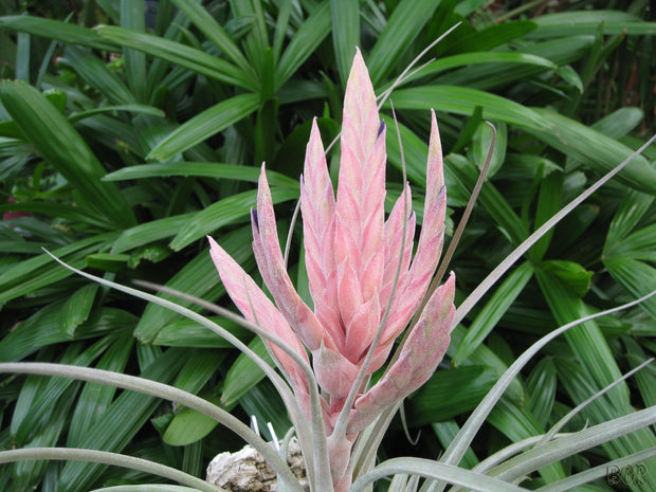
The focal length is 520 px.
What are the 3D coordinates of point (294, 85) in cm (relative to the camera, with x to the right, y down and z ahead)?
(-7, -32, 105)

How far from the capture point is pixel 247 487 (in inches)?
20.9

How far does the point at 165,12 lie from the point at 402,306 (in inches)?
43.2

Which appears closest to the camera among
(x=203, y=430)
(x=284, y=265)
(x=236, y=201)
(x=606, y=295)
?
(x=284, y=265)

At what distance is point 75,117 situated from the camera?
0.94m

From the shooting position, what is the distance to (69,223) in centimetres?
115

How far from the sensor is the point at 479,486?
9.7 inches

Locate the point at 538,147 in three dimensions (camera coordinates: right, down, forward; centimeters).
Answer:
(46, -22, 115)

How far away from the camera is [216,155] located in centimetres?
108

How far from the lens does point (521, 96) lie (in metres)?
1.09

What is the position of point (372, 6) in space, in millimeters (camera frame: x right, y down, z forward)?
(98, -519, 1135)

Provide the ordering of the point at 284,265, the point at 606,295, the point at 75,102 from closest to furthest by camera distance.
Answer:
the point at 284,265 < the point at 606,295 < the point at 75,102

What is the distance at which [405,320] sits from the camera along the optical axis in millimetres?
347

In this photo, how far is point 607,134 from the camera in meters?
0.98

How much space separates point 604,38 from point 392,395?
48.6 inches

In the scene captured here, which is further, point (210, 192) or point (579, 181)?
point (210, 192)

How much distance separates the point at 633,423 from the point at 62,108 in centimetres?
98

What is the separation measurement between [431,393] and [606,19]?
0.96m

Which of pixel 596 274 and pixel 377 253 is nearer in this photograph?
pixel 377 253

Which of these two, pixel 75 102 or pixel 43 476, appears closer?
pixel 43 476

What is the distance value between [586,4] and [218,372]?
1.42m

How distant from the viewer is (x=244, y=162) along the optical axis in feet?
3.46

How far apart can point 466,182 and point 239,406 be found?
515 mm
